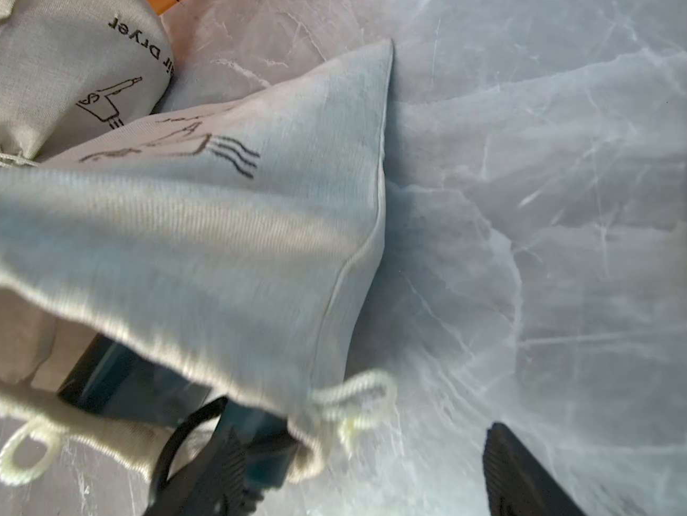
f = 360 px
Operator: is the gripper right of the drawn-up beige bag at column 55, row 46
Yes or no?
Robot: yes
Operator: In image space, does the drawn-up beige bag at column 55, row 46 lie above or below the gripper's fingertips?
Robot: above
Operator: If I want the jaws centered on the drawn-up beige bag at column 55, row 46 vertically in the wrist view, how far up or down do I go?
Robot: 91 millimetres up
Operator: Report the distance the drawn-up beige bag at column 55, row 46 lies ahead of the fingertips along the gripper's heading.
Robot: around 277 millimetres
